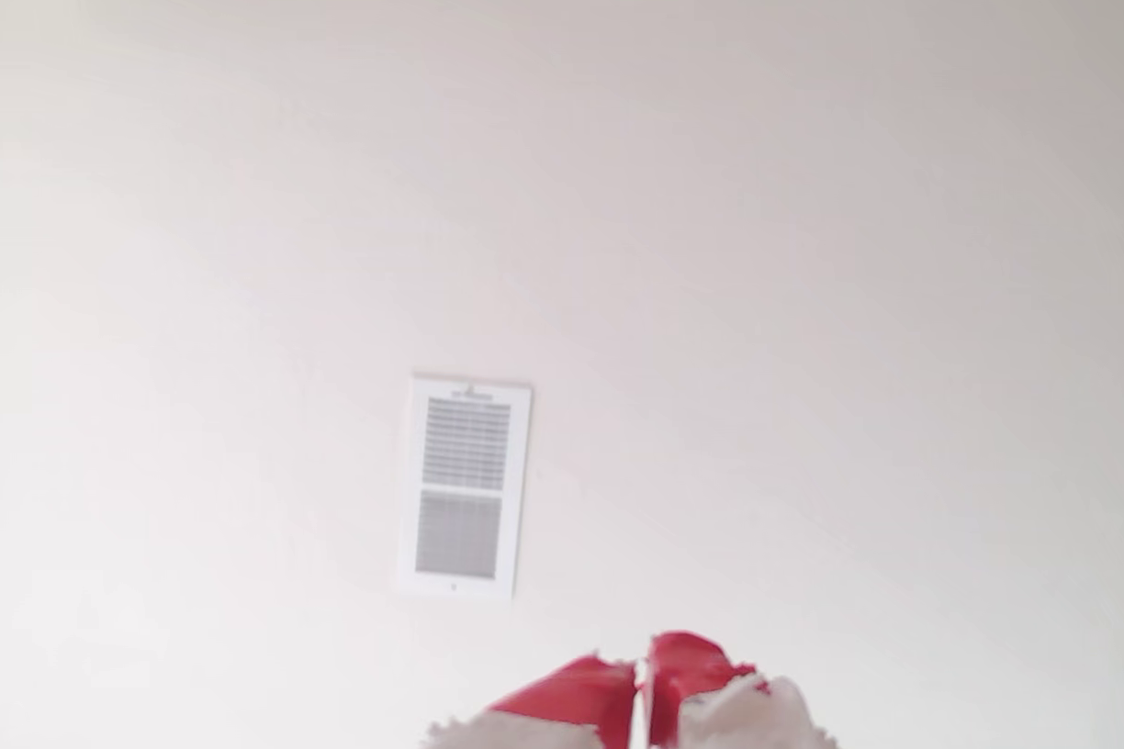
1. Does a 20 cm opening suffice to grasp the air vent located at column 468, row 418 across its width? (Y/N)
Y
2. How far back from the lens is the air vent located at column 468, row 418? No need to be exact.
Estimated at 104 cm.
